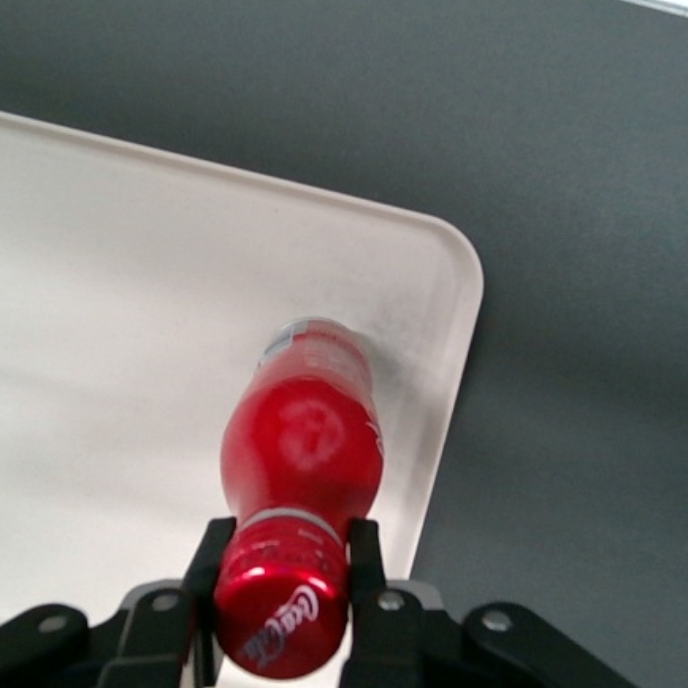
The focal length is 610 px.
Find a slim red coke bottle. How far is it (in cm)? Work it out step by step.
Position in the image: (298, 449)
Endpoints: (225, 496), (371, 502)
Size in pixels = sqrt((371 - 225)**2 + (502 - 496)**2) = 146 px
Actual size ~ 3.9 cm
Distance from the camera = focal length * actual size / size in pixels = 610 * 3.9 / 146 = 16.3 cm
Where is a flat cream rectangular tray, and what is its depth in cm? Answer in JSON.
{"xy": [48, 313], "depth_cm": 31.5}
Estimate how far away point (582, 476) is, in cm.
31.6
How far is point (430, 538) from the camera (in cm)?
31.9
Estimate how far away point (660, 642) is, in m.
0.320
